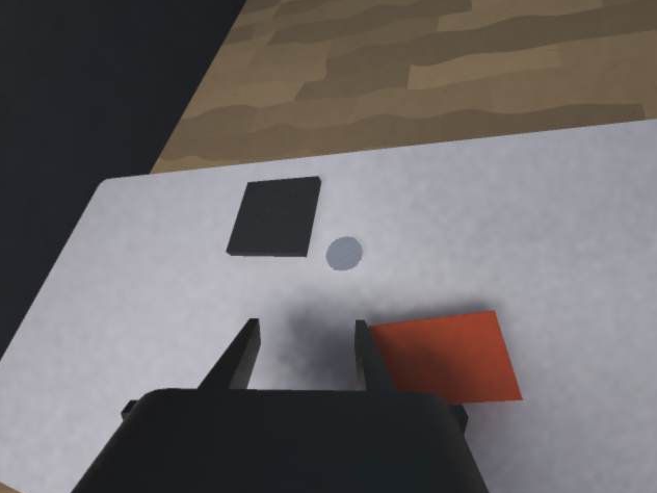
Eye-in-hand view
Q: Let me know the depth of the tile at (276, 217).
A: The distance between the camera and the tile at (276, 217) comes out to 21.0 cm.
Q: What's the length of the vector from the point at (560, 81) to the tile at (276, 217)?
A: The vector from the point at (560, 81) to the tile at (276, 217) has a length of 20.9 cm.
Q: The coin at (344, 254) closer than 10 cm to the lens?
A: no
